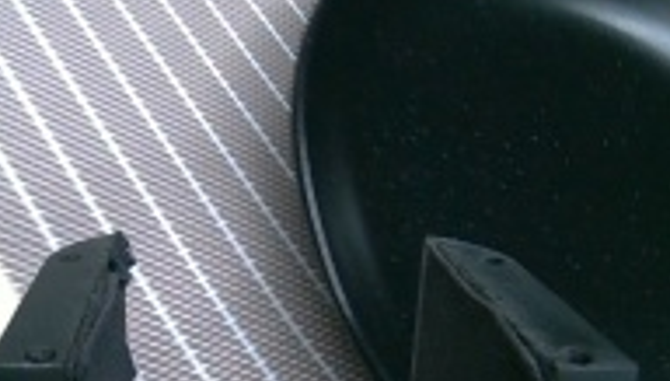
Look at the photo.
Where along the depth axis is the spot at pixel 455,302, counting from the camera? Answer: 9.5 centimetres.
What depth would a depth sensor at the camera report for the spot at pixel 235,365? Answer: 16.1 centimetres.
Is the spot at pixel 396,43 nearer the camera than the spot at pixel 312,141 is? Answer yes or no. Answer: No.
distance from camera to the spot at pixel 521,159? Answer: 23.1 centimetres.
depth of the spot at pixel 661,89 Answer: 26.8 centimetres.
